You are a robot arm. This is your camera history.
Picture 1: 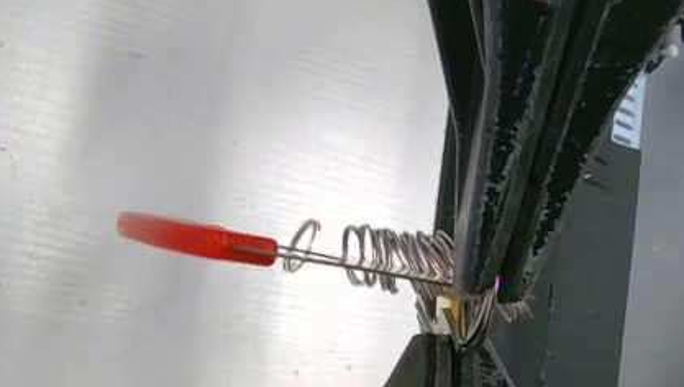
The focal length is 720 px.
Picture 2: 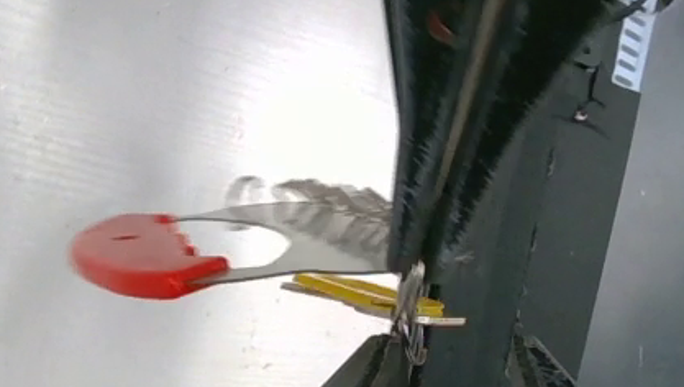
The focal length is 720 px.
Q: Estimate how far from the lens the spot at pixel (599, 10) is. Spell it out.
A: four inches
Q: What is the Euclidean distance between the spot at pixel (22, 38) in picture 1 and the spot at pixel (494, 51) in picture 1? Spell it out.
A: twelve inches
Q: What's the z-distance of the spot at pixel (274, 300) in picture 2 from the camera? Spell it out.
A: fifteen inches
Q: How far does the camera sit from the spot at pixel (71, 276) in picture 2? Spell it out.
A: fourteen inches
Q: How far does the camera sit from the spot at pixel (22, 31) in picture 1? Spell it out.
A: fourteen inches
